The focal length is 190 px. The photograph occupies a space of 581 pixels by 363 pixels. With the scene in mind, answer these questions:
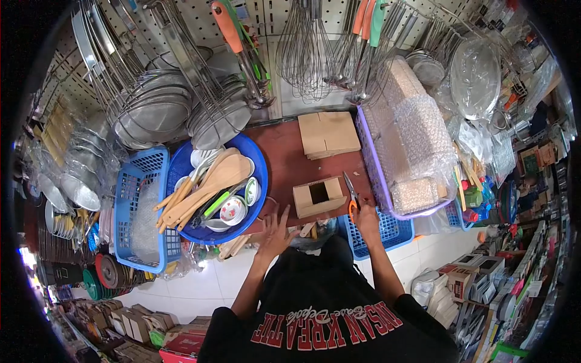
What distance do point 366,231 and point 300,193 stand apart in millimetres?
221

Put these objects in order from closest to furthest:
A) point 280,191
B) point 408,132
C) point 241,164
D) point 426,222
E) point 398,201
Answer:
point 408,132
point 398,201
point 241,164
point 280,191
point 426,222

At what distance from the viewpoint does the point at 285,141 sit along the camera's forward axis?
65.2 centimetres

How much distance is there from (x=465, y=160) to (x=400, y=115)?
2.083 feet

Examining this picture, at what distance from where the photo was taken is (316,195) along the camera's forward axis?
507 millimetres

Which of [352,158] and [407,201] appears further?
[352,158]

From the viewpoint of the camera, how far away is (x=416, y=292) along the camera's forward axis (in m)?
1.144

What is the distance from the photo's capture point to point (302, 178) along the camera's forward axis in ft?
2.124

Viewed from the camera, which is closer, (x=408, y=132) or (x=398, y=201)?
(x=408, y=132)

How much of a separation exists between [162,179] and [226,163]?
0.217 metres

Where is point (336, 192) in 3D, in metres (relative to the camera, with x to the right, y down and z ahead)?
(0.106, 0.026, 0.508)

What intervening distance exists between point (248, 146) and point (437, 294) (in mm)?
1780

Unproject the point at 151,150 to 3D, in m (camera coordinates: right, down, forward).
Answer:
(-0.503, -0.110, 0.486)

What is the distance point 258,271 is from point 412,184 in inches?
19.57

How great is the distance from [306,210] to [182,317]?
5.856 ft

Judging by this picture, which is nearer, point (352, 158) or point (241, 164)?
point (241, 164)

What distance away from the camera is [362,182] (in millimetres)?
643

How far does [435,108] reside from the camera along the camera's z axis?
322 millimetres

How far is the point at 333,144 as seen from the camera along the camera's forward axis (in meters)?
0.638

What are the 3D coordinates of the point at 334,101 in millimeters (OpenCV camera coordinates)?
(148, -333, 700)

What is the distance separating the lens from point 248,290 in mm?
407

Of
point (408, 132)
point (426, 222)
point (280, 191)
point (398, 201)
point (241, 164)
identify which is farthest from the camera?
point (426, 222)

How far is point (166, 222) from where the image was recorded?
15.93 inches
